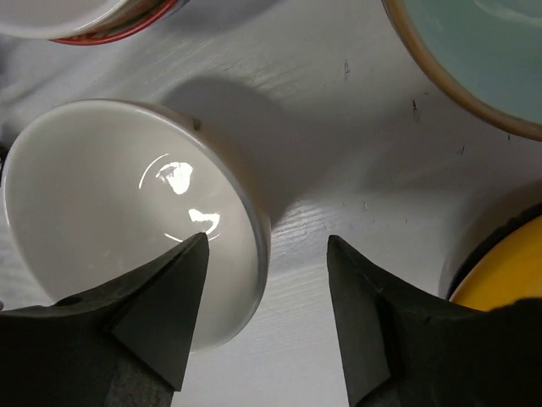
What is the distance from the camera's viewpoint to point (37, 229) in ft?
0.49

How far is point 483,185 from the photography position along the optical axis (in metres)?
0.16

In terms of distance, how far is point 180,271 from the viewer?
10.8 centimetres

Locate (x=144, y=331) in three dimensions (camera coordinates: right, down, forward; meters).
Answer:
(-0.033, 0.032, 0.081)

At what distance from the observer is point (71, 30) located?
9.6 centimetres

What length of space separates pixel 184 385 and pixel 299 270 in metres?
0.14

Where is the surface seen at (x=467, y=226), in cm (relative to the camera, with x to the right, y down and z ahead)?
(9.5, 1.3, 16.5)

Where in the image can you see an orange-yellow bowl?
[503,275]

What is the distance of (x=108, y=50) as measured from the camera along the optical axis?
0.17m

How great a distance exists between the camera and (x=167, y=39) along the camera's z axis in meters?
0.16

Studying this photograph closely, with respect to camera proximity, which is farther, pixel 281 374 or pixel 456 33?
pixel 281 374

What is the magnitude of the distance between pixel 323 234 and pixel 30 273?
0.14 m

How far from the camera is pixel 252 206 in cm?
11.8

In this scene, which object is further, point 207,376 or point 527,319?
point 207,376

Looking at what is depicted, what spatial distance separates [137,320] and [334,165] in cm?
11.8

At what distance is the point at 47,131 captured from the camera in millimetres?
126

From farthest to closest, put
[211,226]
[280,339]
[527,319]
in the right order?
[280,339]
[211,226]
[527,319]

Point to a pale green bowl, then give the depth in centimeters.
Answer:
[483,51], 13.7 centimeters

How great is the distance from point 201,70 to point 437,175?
0.12 metres
